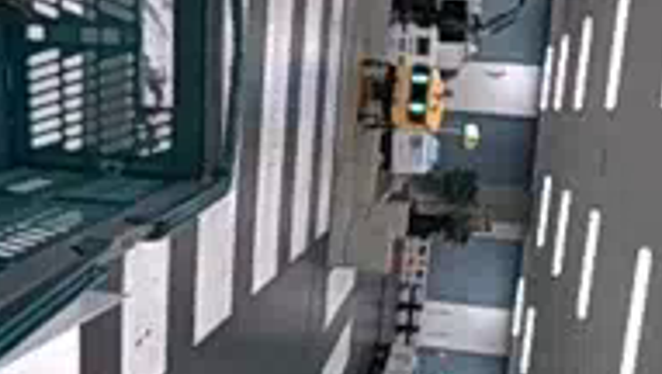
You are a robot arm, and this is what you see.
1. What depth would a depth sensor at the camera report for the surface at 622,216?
7.19 meters
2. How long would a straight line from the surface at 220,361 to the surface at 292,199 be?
1.59 meters
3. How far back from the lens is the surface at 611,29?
8.63 meters
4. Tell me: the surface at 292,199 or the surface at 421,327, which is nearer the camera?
the surface at 292,199
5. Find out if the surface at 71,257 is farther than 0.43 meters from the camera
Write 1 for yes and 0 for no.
0
